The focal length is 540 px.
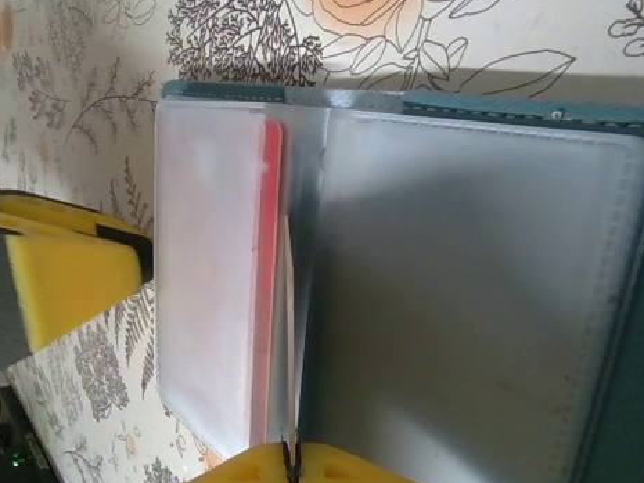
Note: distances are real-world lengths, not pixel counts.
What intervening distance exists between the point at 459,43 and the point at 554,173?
35 mm

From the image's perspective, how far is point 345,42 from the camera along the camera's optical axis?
124mm

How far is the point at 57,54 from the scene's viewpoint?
27.2 cm

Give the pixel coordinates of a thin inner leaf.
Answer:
(291,397)

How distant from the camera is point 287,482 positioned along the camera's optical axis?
0.075 meters

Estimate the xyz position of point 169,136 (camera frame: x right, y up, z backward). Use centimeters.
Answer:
(-4.3, 3.0, -15.2)

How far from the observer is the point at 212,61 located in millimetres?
165

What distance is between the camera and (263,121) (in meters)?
0.121

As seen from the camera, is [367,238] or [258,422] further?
[258,422]

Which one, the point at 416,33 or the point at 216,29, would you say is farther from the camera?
the point at 216,29

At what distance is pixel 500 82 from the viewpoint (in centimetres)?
9.8

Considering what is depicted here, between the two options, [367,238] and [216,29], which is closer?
[367,238]

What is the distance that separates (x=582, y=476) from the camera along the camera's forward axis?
83 millimetres

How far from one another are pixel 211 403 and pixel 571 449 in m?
0.095

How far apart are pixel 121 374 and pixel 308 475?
7.65 inches

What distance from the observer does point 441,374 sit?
0.333 ft

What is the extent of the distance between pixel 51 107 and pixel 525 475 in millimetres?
291

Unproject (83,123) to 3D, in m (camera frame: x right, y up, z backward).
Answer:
(-0.114, 0.056, -0.254)
